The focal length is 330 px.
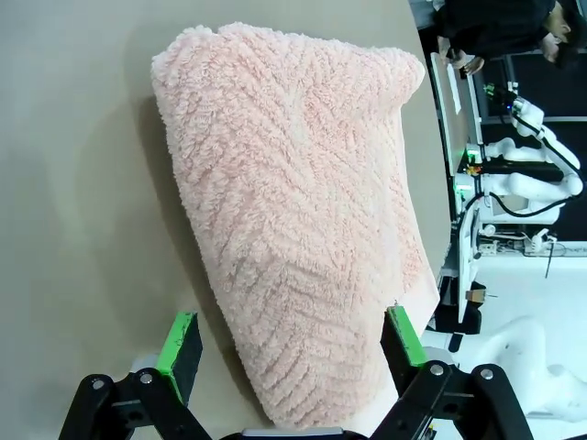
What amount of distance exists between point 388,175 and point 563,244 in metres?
4.762

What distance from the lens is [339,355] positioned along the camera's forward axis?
6.05 inches

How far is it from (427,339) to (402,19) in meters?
0.666

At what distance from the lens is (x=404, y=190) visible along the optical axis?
26.0 centimetres

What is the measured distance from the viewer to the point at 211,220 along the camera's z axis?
0.396 ft

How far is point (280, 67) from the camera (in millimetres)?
123

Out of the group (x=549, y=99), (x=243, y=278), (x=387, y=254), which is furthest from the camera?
(x=549, y=99)

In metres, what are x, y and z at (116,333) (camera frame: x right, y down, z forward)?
(-0.076, 0.046, 0.124)

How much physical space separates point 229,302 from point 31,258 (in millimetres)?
82

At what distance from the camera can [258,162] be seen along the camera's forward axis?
0.119m

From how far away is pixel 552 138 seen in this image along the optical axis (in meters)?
1.268

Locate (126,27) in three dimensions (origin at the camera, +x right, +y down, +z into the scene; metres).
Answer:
(-0.078, -0.093, 0.123)

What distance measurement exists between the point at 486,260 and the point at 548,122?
1.950 m

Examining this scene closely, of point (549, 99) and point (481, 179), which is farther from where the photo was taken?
point (549, 99)

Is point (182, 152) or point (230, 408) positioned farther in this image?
point (230, 408)

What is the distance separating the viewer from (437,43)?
1.267m

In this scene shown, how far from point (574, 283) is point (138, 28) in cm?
442.9

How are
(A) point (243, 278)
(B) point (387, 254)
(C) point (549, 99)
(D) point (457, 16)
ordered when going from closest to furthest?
(A) point (243, 278) → (B) point (387, 254) → (D) point (457, 16) → (C) point (549, 99)

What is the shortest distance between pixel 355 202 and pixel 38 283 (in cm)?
14.9

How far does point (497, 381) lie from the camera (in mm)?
82

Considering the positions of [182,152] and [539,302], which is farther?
[539,302]

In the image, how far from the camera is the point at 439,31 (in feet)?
3.994

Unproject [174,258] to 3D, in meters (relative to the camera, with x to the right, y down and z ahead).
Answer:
(-0.056, 0.016, 0.152)
